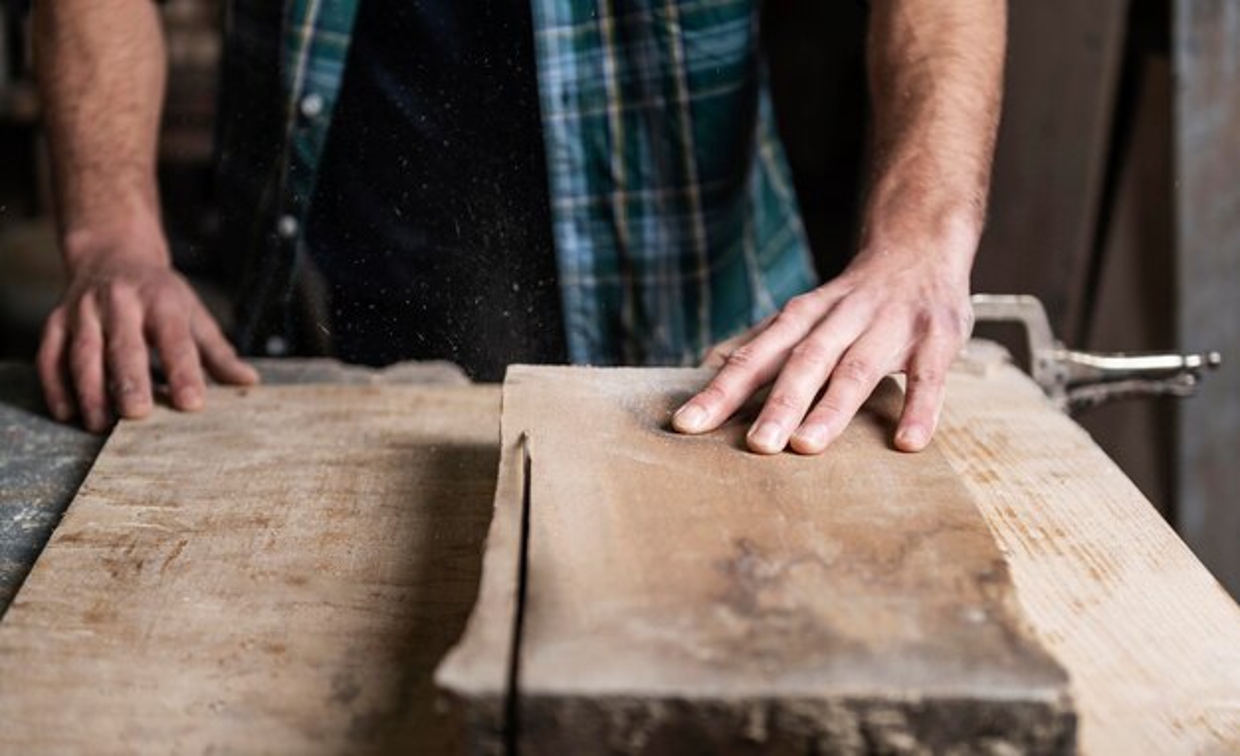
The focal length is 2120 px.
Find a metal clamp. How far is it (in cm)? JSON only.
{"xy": [1090, 367], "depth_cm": 125.1}
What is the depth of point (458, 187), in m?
1.303
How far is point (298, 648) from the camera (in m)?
0.928
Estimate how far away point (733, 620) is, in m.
0.850
